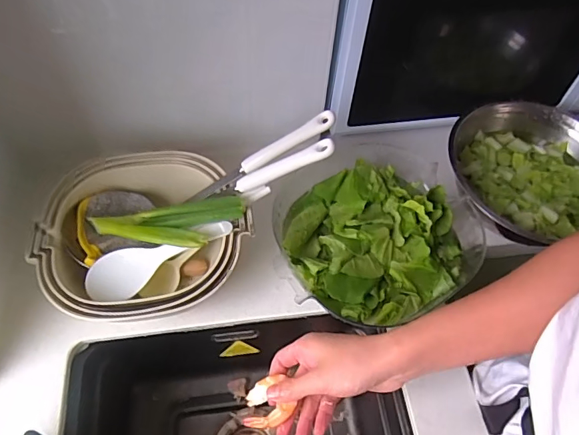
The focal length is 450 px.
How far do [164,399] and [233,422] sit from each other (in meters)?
0.115

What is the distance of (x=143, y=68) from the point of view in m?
0.578

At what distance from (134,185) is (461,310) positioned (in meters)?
0.425

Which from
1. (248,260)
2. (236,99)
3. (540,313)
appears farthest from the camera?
(236,99)

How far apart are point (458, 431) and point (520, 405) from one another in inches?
3.34

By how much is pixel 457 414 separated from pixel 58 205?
0.532 meters

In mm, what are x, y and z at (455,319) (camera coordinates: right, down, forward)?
(151, 93, 409)

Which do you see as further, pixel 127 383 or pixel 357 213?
pixel 127 383

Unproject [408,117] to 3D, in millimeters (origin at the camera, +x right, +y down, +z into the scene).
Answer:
(182, -153, 685)

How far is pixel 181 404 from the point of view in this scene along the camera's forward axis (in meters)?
0.709

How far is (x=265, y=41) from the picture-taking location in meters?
0.566

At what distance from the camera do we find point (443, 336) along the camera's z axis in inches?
16.05

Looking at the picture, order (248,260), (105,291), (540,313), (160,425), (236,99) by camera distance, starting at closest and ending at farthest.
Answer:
(540,313) → (105,291) → (248,260) → (236,99) → (160,425)

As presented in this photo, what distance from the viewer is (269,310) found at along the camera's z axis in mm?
568

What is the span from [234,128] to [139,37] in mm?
176

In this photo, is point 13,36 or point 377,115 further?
point 377,115

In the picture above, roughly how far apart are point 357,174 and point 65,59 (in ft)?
1.307

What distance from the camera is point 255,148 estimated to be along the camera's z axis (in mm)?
688

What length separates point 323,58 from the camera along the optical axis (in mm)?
593

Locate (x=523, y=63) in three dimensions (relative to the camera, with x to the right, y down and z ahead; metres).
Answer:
(0.394, -0.259, 0.754)

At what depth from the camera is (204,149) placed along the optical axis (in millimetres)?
681

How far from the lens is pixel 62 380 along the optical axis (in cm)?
51.5
